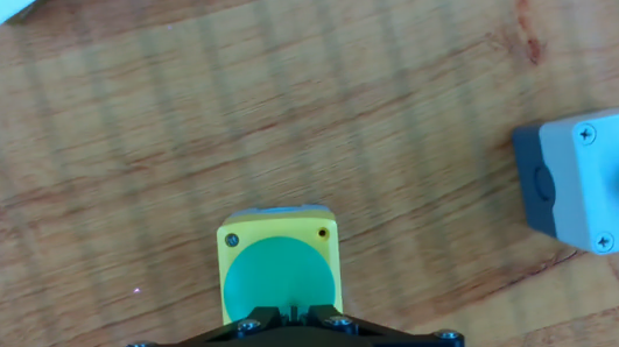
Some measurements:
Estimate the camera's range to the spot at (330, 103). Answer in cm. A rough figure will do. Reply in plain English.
Roughly 37 cm.
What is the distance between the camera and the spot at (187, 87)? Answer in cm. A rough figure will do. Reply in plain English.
Close to 36 cm.
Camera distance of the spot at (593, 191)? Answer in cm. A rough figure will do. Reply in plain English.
I'd say 29 cm.
